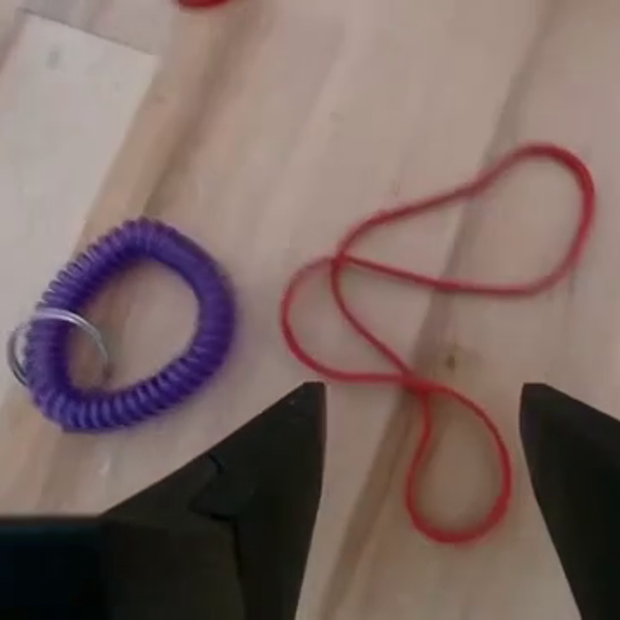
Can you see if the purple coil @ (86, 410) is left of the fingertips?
Yes.
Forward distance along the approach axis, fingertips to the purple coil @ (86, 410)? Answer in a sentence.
Along where the gripper points, the separation between its tips and the purple coil @ (86, 410) is 0.019 meters.
